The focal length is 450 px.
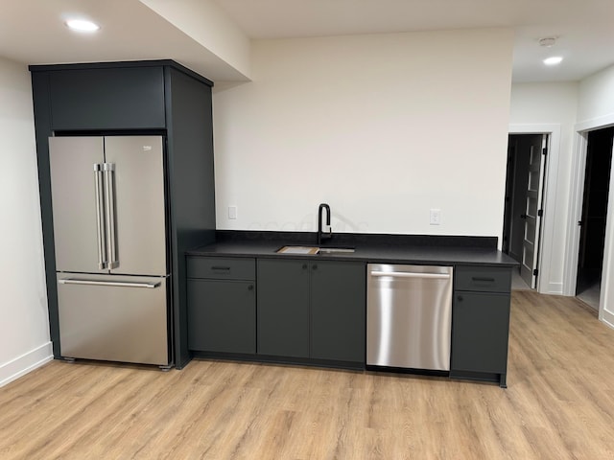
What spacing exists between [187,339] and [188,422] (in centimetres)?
86

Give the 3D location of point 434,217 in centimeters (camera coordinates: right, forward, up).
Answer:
(99, 348, 10)

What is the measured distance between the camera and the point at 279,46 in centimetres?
355

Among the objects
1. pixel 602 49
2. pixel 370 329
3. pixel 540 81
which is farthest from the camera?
pixel 540 81

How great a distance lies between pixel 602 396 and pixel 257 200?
279 centimetres

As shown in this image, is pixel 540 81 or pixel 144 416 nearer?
pixel 144 416

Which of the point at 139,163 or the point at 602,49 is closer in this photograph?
the point at 139,163

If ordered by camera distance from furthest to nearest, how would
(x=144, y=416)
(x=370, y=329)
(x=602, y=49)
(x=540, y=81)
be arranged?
(x=540, y=81), (x=602, y=49), (x=370, y=329), (x=144, y=416)

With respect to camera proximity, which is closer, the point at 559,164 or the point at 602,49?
the point at 602,49

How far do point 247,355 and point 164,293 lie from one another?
0.76 meters

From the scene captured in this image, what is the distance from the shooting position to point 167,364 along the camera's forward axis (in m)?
3.19

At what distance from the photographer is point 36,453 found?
2.25 metres

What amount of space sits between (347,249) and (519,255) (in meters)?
3.87

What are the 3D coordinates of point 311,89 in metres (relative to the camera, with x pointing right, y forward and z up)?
(0.03, 3.55, 1.12)

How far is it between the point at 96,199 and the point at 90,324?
929 mm

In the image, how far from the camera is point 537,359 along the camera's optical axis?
3.40 metres

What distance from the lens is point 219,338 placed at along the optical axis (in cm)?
330

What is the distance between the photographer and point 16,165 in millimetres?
3074

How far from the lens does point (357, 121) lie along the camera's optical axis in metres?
3.51

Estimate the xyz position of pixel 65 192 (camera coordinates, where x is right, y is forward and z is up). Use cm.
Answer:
(-171, 316, 27)

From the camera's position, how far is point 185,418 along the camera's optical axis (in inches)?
101

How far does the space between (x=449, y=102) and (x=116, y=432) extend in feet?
10.2

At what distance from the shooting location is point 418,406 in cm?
270
